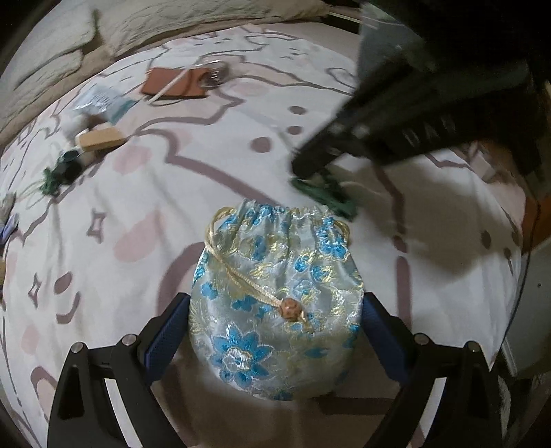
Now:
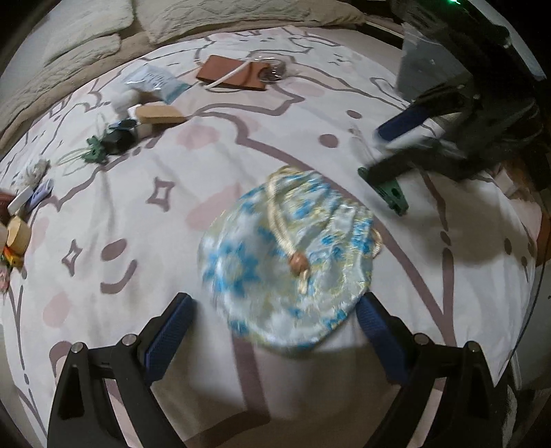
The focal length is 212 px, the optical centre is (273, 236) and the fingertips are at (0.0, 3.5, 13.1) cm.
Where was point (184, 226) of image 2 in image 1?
[113, 257]
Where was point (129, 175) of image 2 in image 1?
[74, 207]
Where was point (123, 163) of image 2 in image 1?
[71, 194]
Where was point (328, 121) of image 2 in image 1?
[263, 123]
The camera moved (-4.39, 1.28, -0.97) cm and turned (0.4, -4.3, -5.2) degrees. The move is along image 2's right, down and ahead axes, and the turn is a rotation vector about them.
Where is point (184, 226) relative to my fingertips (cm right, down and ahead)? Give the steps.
Same point in image 1: (113, 257)
Lens distortion: too large to triangulate
Estimated depth ≈ 13.6 cm
Right of the camera ≈ -6.1 cm
Down from the camera ≈ -0.7 cm
From the fingertips = (right, down, depth) - fingertips = (-6.1, -0.7, 13.6) - (0.0, 3.5, 13.1) = (-6.1, -4.2, 0.5) cm
Would the fingertips close on that exact spot? no
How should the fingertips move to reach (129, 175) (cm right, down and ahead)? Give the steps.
Same point in image 1: (74, 207)
Lens distortion: too large to triangulate
Estimated depth ≈ 15.7 cm
Right of the camera ≈ -13.3 cm
Down from the camera ≈ -5.6 cm
From the fingertips = (right, down, depth) - fingertips = (-13.3, -5.6, 15.7) - (0.0, 3.5, 13.1) = (-13.3, -9.1, 2.6) cm
Would the fingertips close on that exact spot? no
